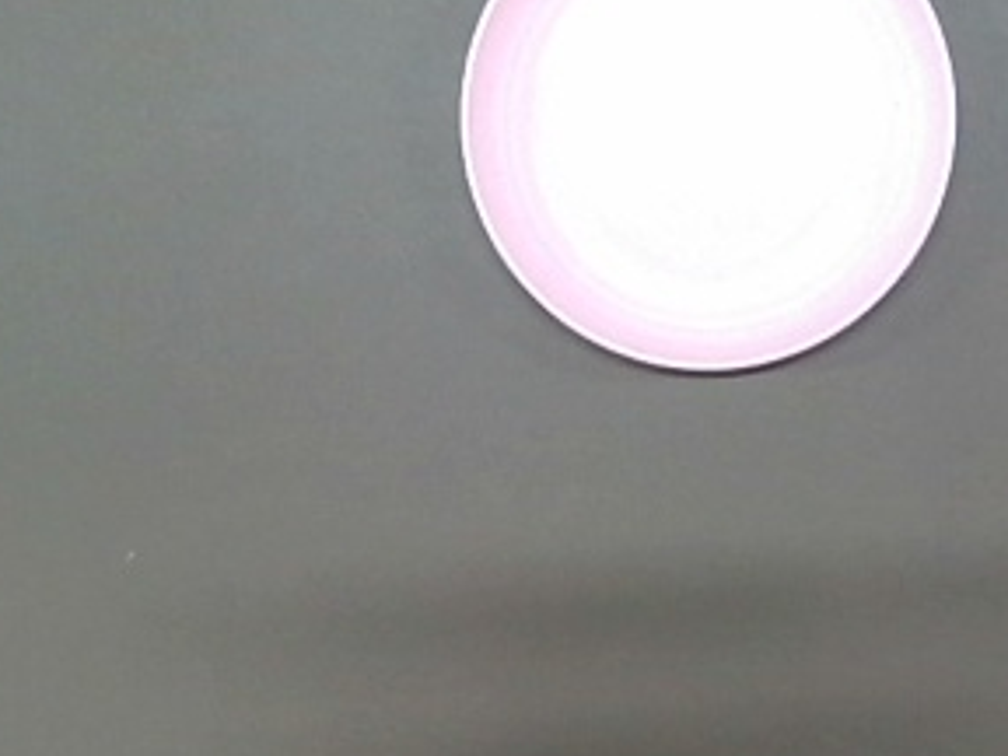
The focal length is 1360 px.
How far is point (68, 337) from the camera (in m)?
0.58
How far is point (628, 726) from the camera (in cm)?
60.4
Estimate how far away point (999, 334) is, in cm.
57.4
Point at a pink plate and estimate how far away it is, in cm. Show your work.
Position in the image: (712, 89)
Edges: (463, 117), (953, 117)
Span in the image = 953 - 463 = 490 px
Real span ≈ 19.6 cm
Distance = focal length * real span / span in the image = 1360 * 19.6 / 490 = 54.4 cm
